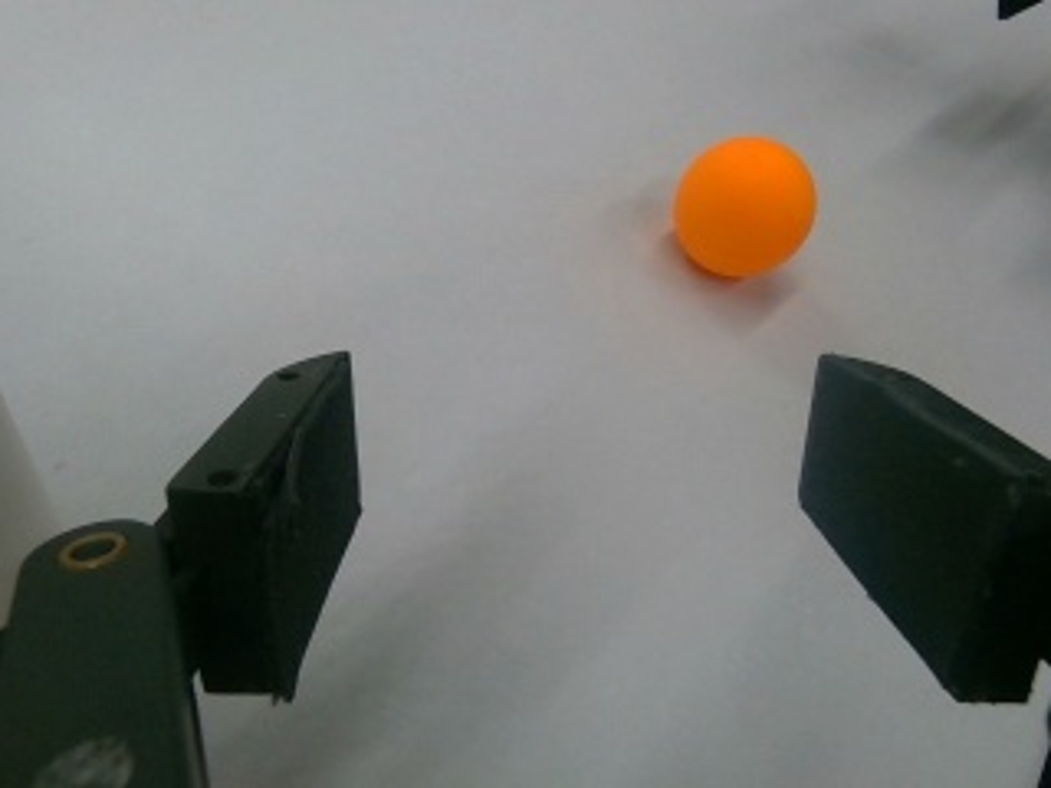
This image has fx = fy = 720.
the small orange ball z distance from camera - 8 inches
